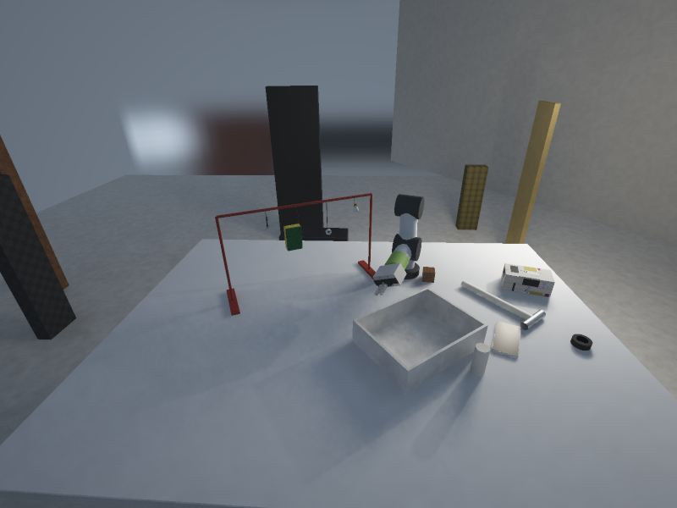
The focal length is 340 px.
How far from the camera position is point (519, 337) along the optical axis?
105.4cm

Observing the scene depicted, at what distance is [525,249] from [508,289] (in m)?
0.405

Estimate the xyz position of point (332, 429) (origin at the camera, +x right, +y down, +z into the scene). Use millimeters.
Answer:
(-15, 412, 800)

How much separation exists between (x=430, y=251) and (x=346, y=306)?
57.5cm

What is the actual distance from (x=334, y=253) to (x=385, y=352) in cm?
73.2

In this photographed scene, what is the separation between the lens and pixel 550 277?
49.20 inches

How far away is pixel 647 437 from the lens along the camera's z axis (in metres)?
0.771

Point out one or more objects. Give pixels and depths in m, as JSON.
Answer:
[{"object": "phone", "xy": [507, 339], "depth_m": 1.045}, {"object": "cylinder", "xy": [480, 359], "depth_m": 0.904}, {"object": "sponge", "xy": [293, 237], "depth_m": 1.199}]

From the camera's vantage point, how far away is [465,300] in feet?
4.067

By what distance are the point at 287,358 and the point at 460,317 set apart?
55.1 cm

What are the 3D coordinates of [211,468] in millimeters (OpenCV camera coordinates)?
(-269, 457, 725)

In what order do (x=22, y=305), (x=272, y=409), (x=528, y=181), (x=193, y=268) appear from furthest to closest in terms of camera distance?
(x=528, y=181) > (x=22, y=305) > (x=193, y=268) > (x=272, y=409)

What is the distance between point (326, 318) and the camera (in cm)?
116.2

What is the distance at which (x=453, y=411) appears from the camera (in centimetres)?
83.8

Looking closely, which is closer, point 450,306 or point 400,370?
point 400,370

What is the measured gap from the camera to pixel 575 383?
90.5 cm

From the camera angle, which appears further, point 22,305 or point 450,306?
point 22,305

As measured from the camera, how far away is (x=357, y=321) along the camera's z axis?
103.0 centimetres
